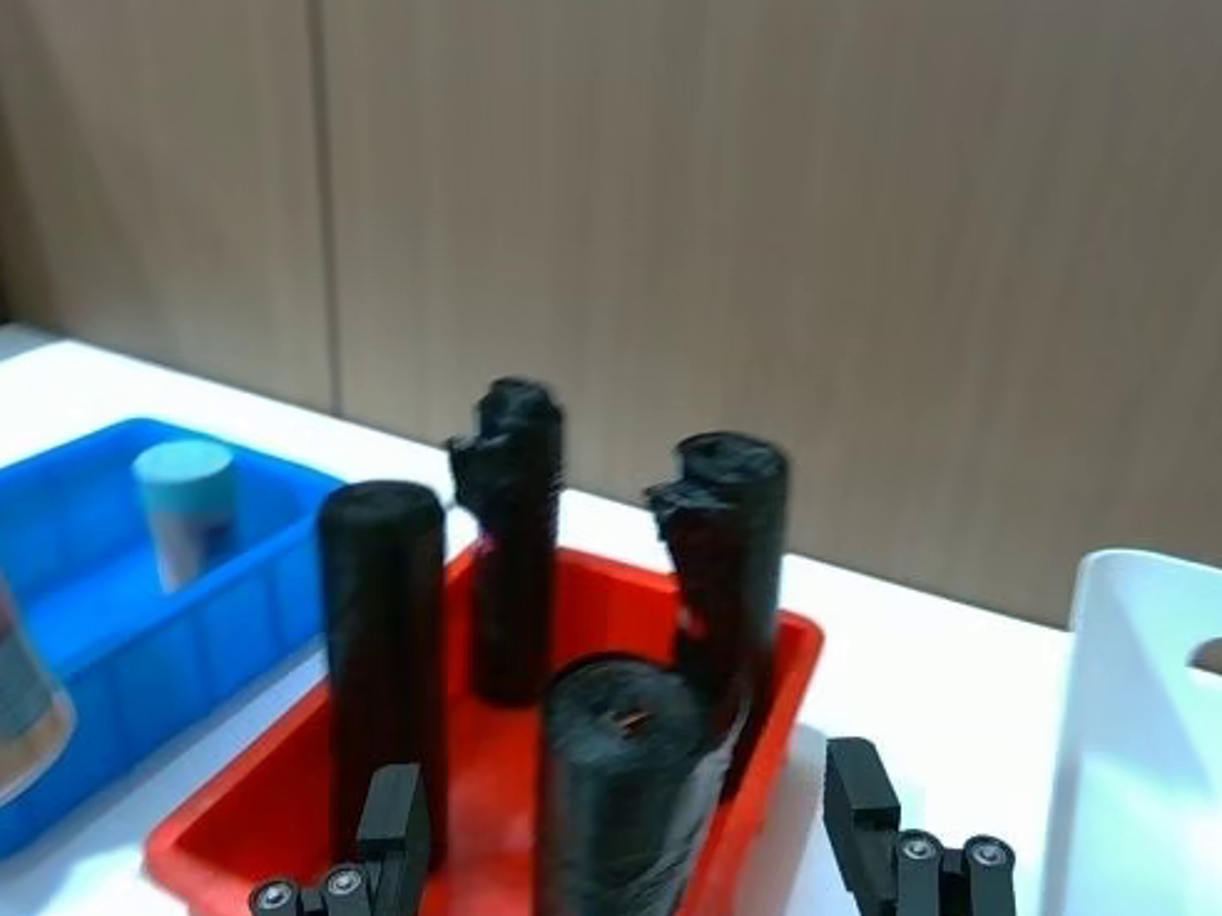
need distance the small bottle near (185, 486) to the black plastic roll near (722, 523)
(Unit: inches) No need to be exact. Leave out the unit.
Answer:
11
